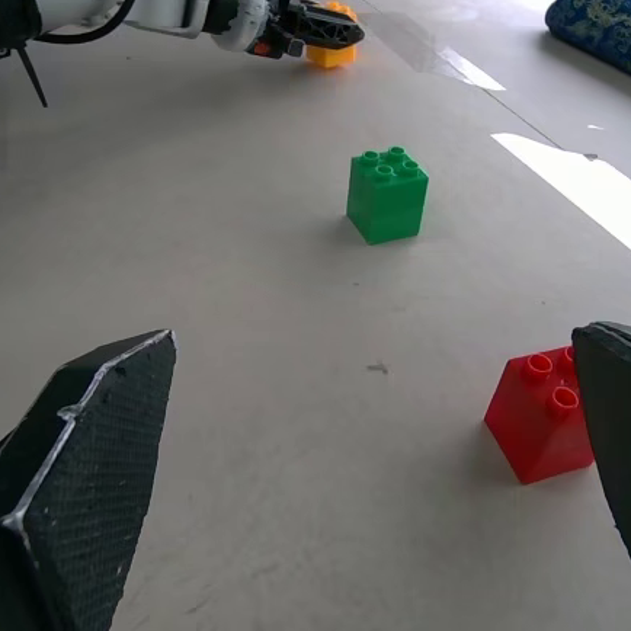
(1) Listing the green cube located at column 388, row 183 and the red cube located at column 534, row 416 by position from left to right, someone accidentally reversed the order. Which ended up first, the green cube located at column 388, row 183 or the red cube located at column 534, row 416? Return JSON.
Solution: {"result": "the red cube"}
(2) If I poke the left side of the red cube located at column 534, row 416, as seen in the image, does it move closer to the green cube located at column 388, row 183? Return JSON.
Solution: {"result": "no"}
